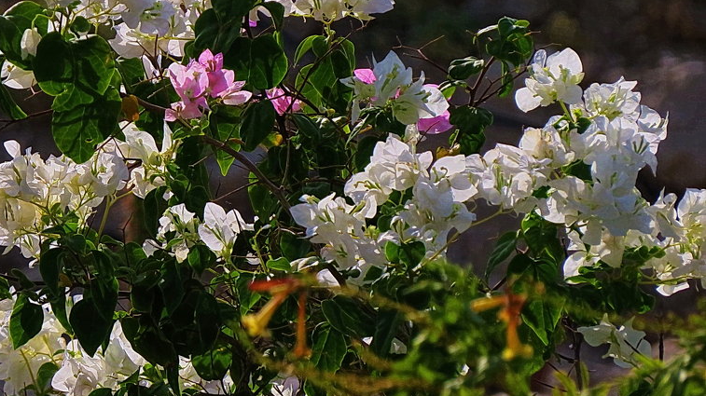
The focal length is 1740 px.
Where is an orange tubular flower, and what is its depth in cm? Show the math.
Pixel: (275, 304)
Endpoints: (272, 279), (296, 357)
Apparent span = sqrt((296 - 272)**2 + (357 - 279)**2) = 82 px
Physical span ~ 5.2 cm
Distance = focal length * physical span / apparent span = 1740 * 5.2 / 82 = 110.3 cm
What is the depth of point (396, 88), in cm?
162.6
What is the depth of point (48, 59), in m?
1.465
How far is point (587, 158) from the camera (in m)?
1.498
